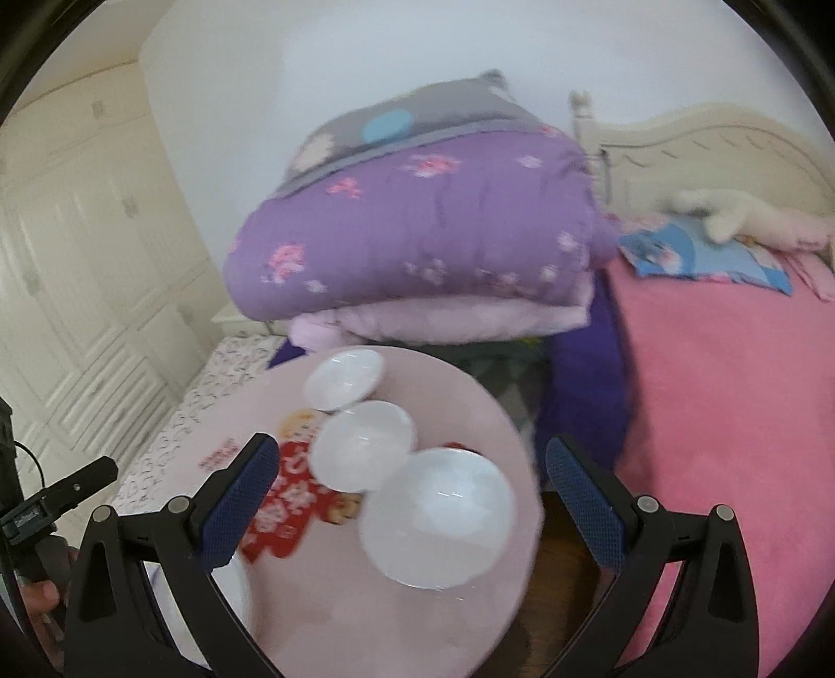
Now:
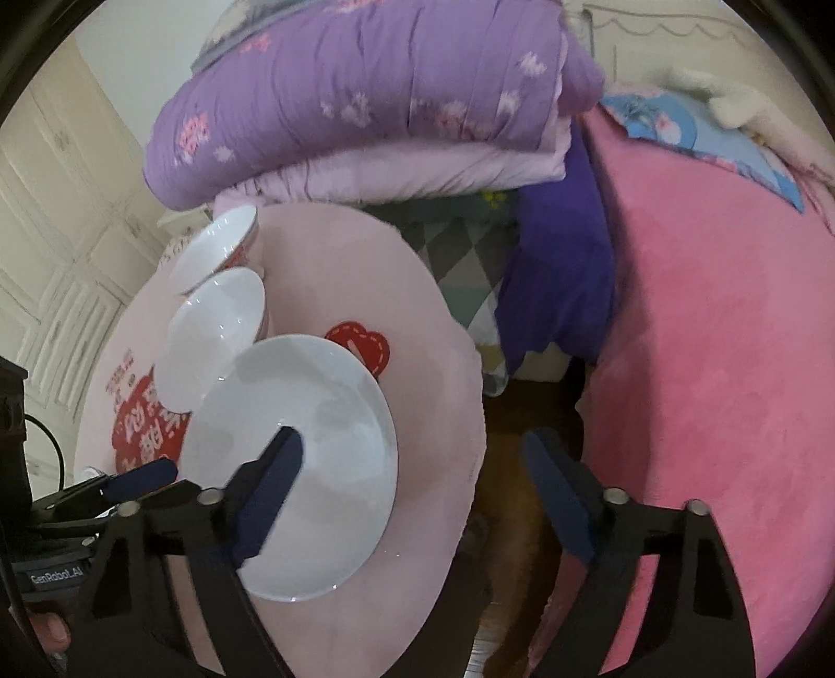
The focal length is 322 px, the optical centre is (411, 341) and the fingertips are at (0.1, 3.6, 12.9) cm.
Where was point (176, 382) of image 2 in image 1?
[337, 473]
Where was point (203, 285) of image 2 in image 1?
[353, 409]
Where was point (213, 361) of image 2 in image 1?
[372, 461]
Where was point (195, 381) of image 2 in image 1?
[358, 473]
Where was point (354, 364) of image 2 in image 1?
[486, 464]
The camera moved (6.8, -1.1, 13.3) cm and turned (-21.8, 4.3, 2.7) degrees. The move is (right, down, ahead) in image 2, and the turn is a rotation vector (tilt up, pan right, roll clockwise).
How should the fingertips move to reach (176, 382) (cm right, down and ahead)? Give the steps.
In image 1: (337, 473)
Lens distortion: too large to triangulate
Estimated depth ≈ 18.3 cm
Right of the camera ≈ -16.7 cm
Down from the camera ≈ 2.9 cm
Offset = (right, down, depth) - fingertips = (-16.7, 2.9, 18.3) - (0.1, 3.6, 12.9) = (-16.8, -0.7, 5.4) cm
Between the fingers? no
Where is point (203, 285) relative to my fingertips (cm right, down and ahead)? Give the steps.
In image 1: (353, 409)
Lens distortion: too large to triangulate
Estimated depth ≈ 20.9 cm
Right of the camera ≈ -16.1 cm
Down from the camera ≈ -4.4 cm
Offset = (right, down, depth) - fingertips = (-16.1, -4.4, 20.9) - (0.1, 3.6, 12.9) = (-16.2, -8.0, 8.0) cm
Between the fingers? no
